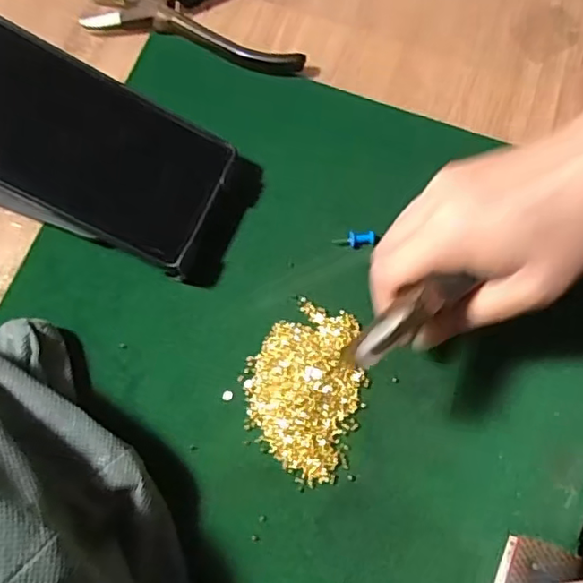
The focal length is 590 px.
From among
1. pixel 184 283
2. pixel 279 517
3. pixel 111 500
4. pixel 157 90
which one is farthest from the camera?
pixel 157 90

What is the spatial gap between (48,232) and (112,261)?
4.0 cm

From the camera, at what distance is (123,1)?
1.238ft

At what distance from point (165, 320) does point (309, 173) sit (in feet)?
0.373

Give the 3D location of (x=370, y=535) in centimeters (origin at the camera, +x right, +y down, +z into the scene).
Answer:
(3.7, 11.6, 27.0)

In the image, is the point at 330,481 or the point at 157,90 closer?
the point at 330,481

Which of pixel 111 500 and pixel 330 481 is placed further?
pixel 330 481

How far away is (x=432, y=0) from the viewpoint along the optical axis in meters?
0.371

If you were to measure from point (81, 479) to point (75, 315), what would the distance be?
0.334 ft

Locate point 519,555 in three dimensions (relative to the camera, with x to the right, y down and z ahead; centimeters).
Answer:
(10.5, 12.2, 26.0)

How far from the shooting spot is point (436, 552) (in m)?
0.266

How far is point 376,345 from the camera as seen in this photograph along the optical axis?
0.205 m

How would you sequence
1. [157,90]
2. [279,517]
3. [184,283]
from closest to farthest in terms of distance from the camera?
[279,517] → [184,283] → [157,90]

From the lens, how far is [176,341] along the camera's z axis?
1.011ft

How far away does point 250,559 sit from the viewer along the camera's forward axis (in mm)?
271

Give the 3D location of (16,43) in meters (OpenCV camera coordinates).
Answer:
(-0.133, -0.119, 0.304)

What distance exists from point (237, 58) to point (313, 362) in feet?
0.613

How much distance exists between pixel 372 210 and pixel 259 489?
15.7 cm

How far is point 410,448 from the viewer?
11.22 inches

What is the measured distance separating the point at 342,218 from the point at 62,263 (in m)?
0.155

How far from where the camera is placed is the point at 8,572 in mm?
184

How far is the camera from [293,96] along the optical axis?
354 mm
